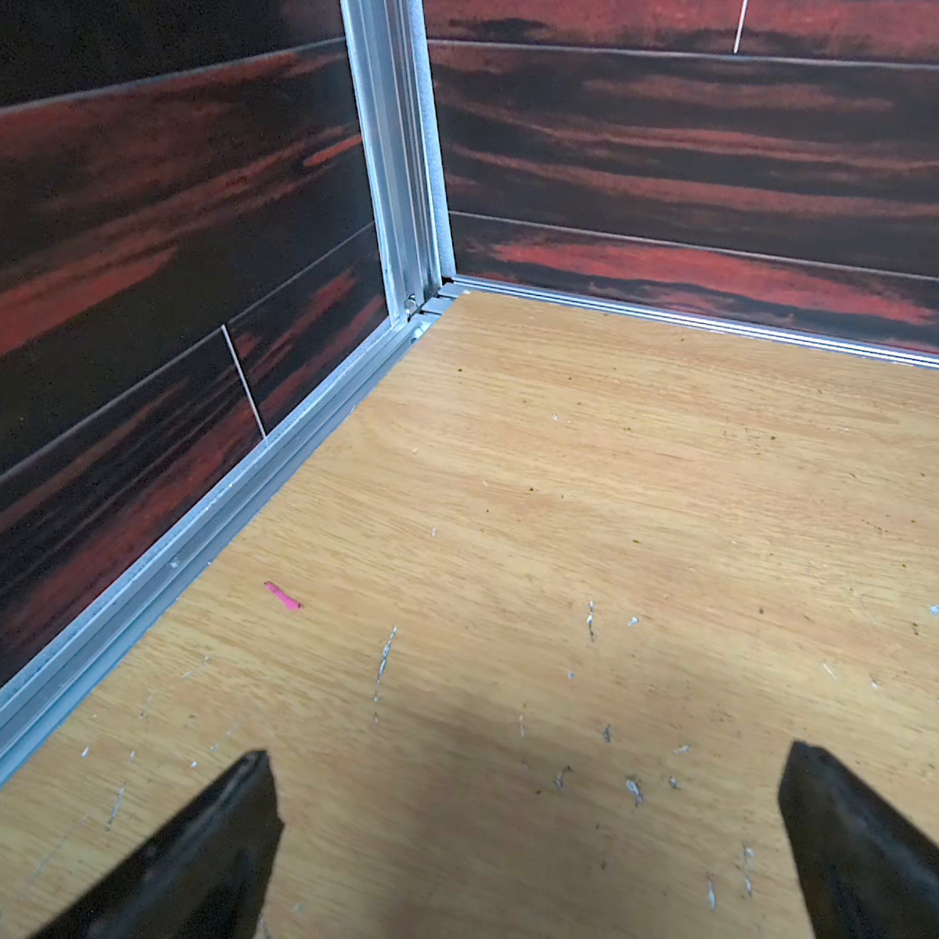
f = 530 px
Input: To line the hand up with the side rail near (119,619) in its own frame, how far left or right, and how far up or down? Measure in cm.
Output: Shift 18.9 cm to the left and 7.9 cm down.
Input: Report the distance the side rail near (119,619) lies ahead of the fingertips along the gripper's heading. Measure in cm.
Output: Around 12.9 cm to go.
